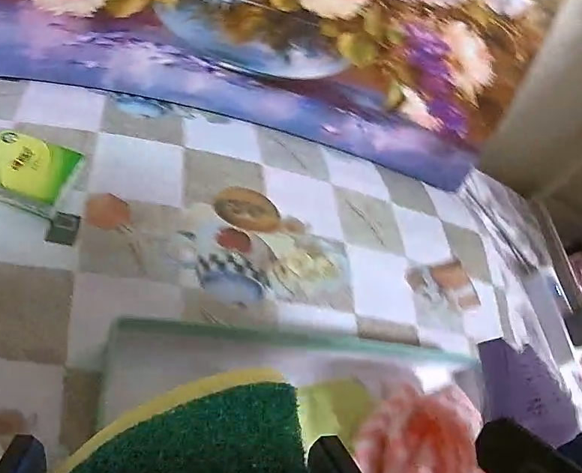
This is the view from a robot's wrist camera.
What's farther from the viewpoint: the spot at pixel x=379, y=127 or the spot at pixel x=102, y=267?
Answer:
The spot at pixel x=379, y=127
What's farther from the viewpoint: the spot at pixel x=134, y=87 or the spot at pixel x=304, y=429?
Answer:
The spot at pixel x=134, y=87
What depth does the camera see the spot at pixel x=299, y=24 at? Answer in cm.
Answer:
36.0 cm
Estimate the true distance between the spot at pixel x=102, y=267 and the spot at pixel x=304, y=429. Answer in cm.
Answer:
15.8 cm
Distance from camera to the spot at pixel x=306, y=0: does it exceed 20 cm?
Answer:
Yes
